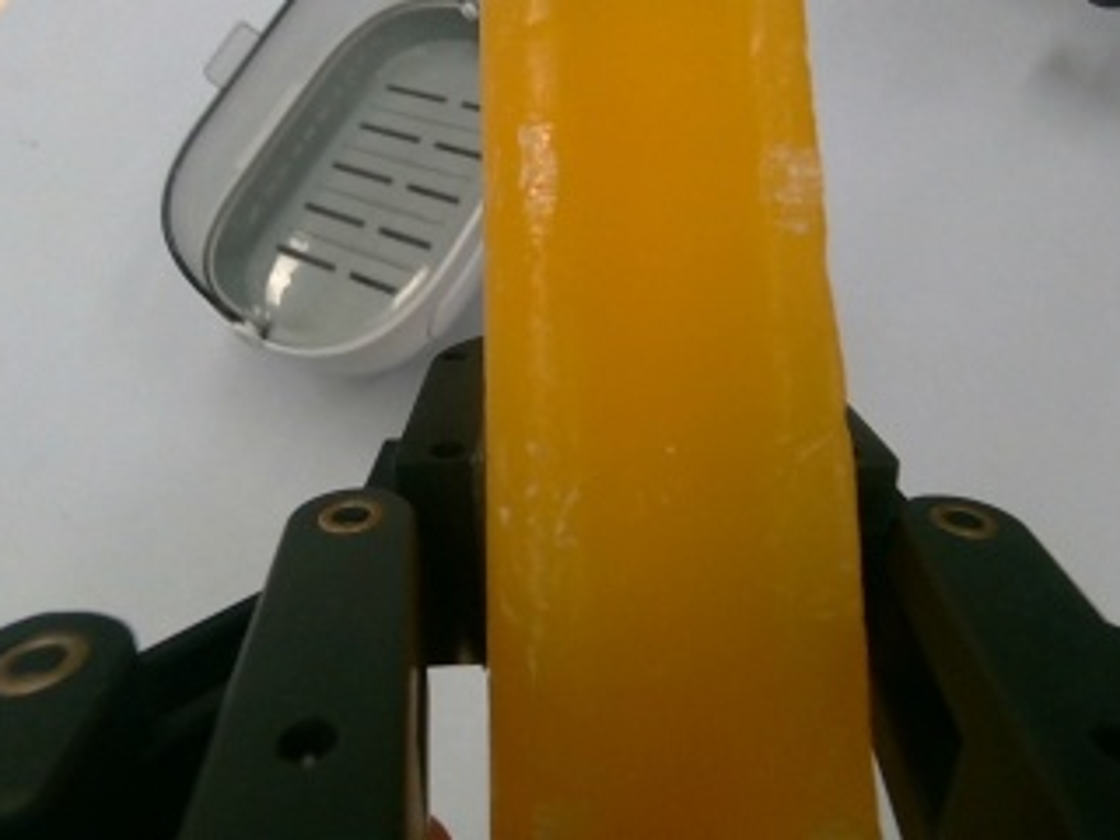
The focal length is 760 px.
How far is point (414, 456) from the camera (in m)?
0.083
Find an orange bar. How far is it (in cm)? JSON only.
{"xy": [673, 600], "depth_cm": 7.0}
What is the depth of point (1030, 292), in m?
0.256
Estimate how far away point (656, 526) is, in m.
0.072
